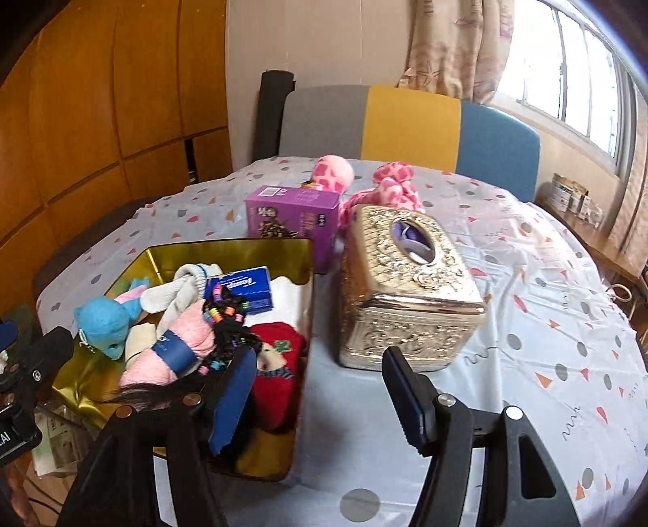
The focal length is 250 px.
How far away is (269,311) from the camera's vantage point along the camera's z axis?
0.252 meters

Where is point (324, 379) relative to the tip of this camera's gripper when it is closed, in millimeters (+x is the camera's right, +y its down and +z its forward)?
(4, 54, 94)

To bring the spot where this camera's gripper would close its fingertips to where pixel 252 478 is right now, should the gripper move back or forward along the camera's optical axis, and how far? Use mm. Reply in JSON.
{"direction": "back", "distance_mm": 21}

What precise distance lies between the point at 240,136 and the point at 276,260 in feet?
4.426

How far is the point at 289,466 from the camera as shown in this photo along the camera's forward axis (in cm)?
11.5

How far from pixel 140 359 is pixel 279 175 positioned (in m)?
0.637

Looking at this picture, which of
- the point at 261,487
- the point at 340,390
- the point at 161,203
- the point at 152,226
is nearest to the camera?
the point at 261,487

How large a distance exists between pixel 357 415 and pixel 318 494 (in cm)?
8.0

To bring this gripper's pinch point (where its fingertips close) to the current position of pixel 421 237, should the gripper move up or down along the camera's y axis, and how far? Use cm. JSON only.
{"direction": "up", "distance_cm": 8.3}

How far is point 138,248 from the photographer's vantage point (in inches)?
16.81

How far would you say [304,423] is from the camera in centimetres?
18.9

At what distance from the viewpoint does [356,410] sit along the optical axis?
20.0 cm

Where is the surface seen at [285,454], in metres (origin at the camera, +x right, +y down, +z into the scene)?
(-0.027, 0.138, 0.166)

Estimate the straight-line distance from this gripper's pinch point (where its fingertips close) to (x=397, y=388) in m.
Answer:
0.050

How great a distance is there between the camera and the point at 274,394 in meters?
0.181

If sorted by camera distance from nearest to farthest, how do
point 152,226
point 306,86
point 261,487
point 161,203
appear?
1. point 261,487
2. point 152,226
3. point 161,203
4. point 306,86

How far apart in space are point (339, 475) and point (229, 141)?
1641 millimetres

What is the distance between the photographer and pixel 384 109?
2.524ft

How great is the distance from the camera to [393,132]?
0.791 meters

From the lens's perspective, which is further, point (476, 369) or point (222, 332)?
point (476, 369)

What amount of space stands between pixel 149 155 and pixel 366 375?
1.196 metres

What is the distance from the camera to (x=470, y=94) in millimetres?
682

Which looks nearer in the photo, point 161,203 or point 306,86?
point 161,203

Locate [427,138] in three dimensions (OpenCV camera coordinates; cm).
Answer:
(41.0, -54.3, 75.3)

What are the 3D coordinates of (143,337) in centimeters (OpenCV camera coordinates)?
(-18.9, 5.8, 21.6)

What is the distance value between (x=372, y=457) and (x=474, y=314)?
0.142 metres

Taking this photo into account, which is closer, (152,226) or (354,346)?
(354,346)
